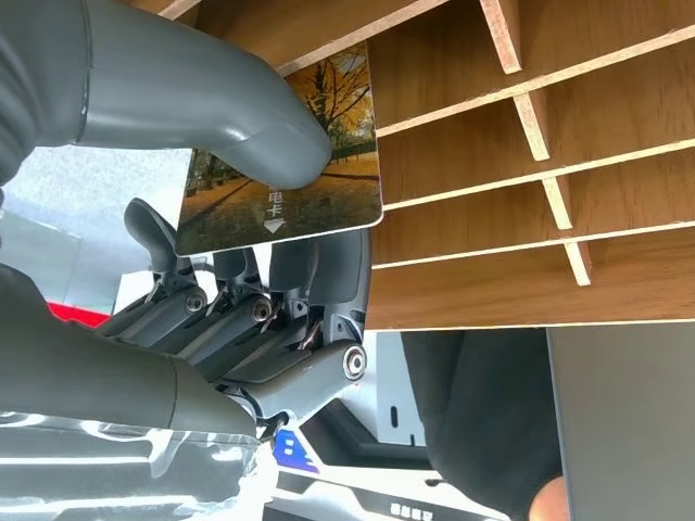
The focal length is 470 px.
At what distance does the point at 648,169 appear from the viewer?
117mm

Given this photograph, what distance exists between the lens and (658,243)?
13.7cm

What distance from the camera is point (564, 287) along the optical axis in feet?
0.482

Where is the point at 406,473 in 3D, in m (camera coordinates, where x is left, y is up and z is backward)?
(-0.117, -0.428, -0.937)

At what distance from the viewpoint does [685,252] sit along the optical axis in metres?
0.133

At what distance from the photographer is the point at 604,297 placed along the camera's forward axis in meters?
0.140

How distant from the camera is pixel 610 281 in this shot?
14.0cm

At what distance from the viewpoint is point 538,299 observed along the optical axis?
5.92 inches

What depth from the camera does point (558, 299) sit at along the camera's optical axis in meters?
0.147

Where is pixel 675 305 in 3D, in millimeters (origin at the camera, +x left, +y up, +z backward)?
(-88, -12, -130)

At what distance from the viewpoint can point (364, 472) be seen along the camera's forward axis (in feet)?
2.999
